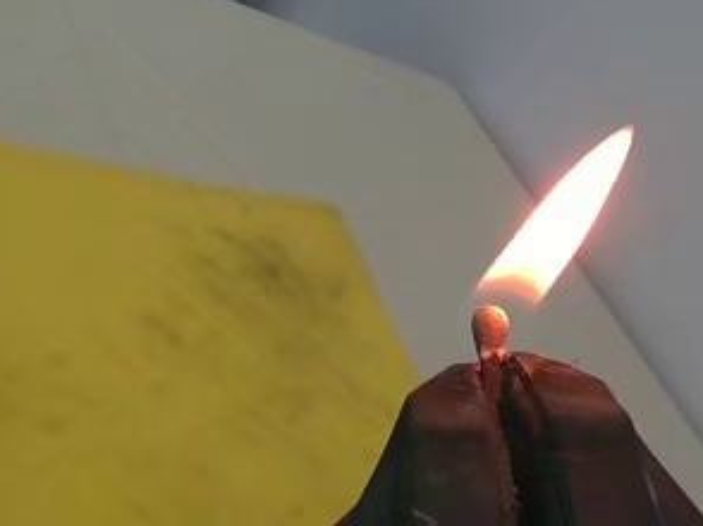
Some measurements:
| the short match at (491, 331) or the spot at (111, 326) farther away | the spot at (111, 326) |
